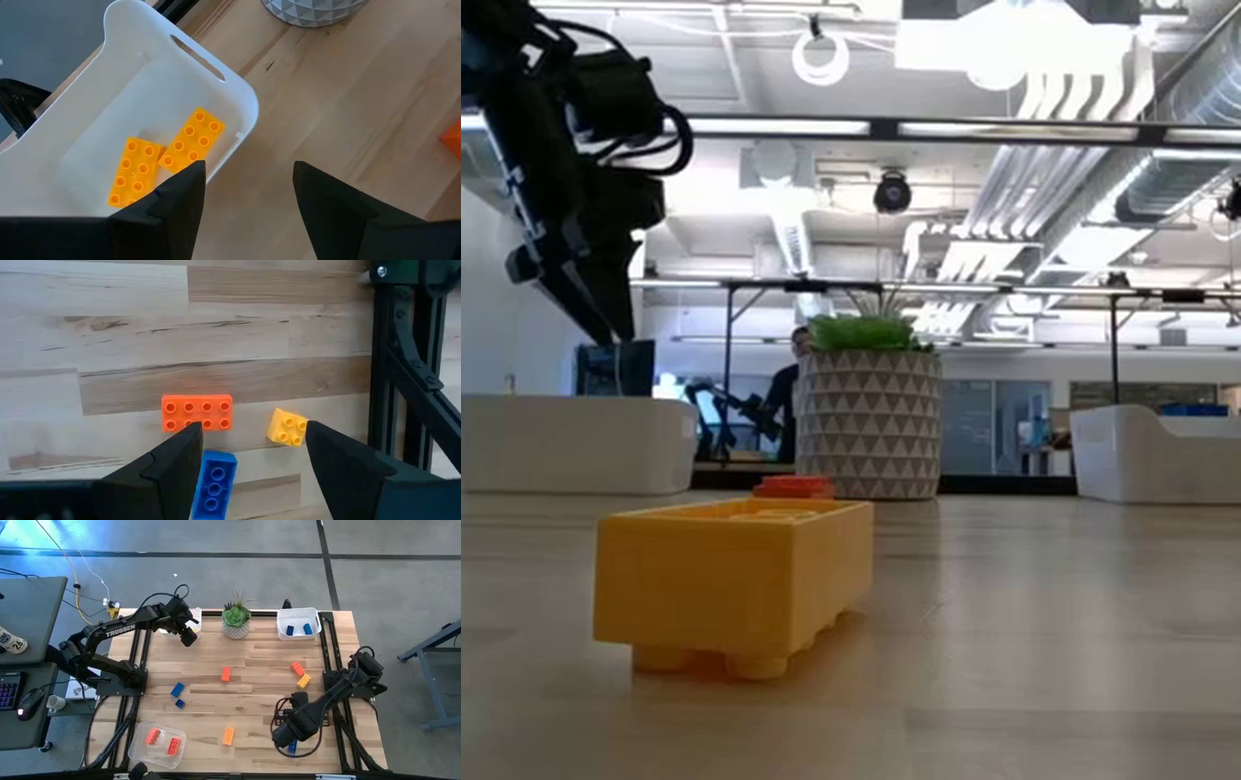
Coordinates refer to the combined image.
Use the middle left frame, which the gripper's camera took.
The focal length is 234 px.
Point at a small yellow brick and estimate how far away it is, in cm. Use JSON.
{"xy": [288, 427], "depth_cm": 23.8}
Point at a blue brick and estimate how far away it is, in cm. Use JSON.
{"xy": [214, 481], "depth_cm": 22.7}
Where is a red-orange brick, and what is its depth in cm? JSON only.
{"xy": [198, 413], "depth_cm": 21.7}
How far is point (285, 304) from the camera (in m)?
0.237
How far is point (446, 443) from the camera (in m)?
0.191
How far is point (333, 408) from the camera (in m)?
0.268
